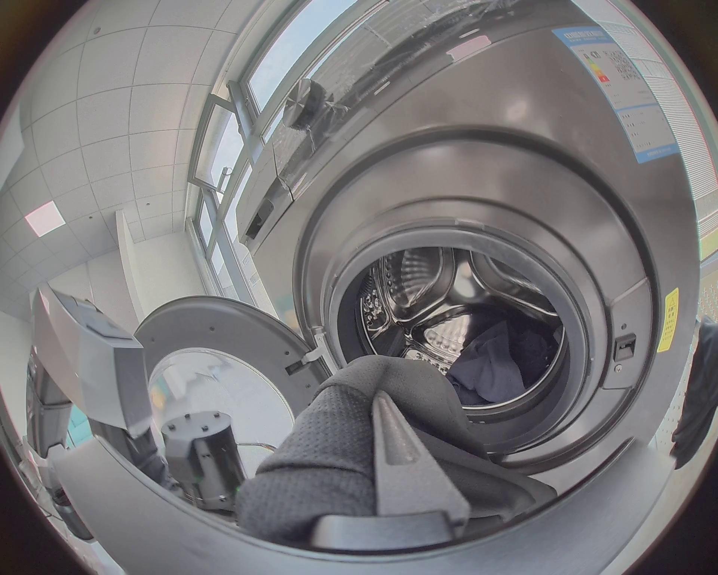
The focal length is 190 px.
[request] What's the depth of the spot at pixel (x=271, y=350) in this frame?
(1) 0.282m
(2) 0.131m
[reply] 1
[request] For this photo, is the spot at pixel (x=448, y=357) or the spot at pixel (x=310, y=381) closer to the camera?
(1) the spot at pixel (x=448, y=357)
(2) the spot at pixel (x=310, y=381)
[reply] 2
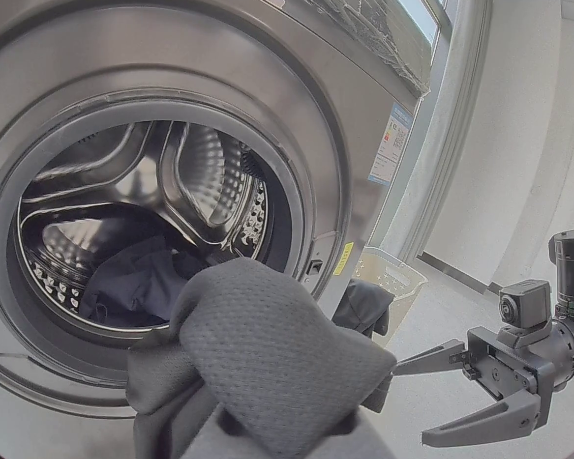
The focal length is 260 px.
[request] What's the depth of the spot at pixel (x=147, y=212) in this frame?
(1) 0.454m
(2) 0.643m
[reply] 1
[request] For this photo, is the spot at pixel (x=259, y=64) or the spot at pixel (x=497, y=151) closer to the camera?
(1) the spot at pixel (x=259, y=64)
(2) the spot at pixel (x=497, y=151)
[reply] 1
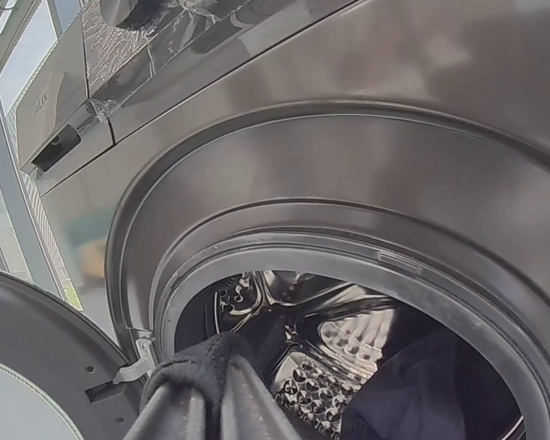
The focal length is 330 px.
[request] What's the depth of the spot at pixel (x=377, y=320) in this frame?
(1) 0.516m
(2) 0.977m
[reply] 1
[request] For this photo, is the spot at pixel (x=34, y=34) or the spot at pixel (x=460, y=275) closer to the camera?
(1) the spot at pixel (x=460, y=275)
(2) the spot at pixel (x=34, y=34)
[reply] 1
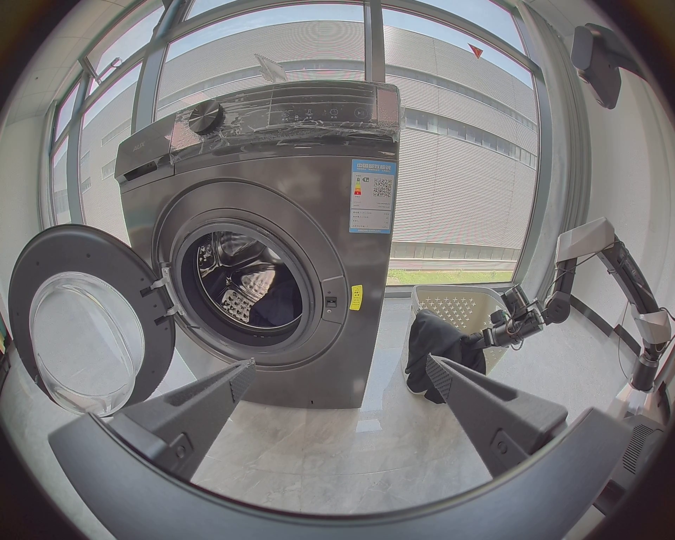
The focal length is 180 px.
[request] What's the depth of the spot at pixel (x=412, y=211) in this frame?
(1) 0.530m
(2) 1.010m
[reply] 2
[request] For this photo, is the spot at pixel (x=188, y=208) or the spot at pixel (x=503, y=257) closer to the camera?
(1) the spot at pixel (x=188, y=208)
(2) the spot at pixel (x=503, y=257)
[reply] 1
